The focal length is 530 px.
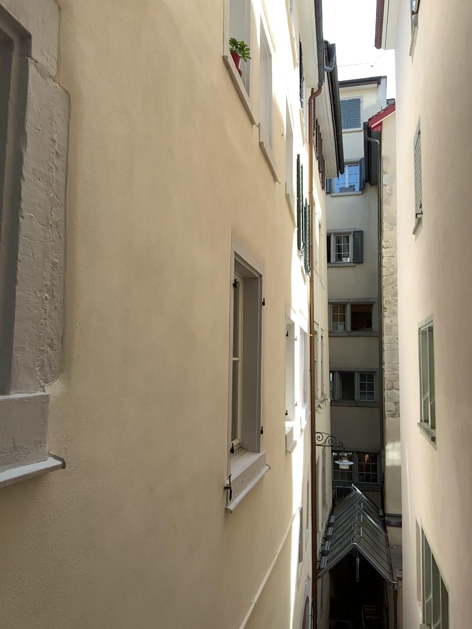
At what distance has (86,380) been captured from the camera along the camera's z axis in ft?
5.35

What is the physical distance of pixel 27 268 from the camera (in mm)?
1367

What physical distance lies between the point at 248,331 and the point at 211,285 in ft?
5.50

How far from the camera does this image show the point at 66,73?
1539mm

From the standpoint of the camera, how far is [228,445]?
3887mm

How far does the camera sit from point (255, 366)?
4.81 meters

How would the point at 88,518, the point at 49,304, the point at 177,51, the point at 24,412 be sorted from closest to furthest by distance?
the point at 24,412, the point at 49,304, the point at 88,518, the point at 177,51

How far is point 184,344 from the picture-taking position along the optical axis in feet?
8.57

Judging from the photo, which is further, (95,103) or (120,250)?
(120,250)

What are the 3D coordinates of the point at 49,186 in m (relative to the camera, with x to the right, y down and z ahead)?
(-0.52, -0.35, 1.45)

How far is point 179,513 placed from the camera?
2498mm

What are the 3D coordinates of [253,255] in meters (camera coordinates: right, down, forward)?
(0.13, -0.48, 4.37)

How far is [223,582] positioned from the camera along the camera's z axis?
10.9ft

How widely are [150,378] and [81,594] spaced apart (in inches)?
32.3

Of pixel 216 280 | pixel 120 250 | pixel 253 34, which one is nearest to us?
pixel 120 250

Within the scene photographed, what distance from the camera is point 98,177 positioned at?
5.62ft

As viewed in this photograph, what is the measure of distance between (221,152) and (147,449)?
75.8 inches

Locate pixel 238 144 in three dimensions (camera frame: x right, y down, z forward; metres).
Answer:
(0.01, -1.18, 3.69)

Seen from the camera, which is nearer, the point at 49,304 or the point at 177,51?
the point at 49,304

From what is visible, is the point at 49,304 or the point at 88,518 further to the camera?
the point at 88,518

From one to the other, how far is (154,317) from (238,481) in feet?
6.55

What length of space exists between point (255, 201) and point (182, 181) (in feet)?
6.00

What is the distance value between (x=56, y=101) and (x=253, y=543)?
3686 mm
